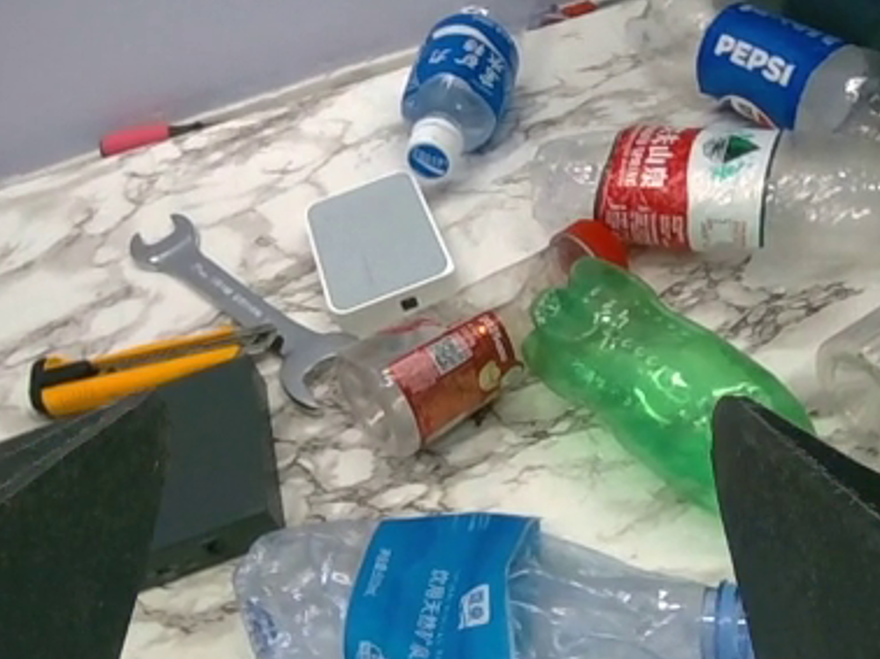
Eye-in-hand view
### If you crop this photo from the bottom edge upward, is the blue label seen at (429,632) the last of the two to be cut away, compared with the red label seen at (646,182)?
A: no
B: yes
A

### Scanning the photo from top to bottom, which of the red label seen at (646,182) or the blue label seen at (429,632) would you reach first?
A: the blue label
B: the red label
B

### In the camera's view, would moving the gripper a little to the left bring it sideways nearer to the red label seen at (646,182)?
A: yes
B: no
B

